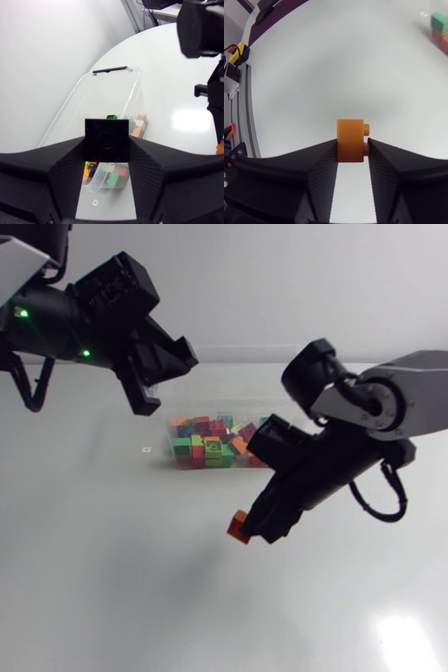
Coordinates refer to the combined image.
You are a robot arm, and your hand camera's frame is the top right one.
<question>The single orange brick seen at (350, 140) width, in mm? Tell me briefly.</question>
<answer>The single orange brick seen at (350, 140) is roughly 19 millimeters across.</answer>
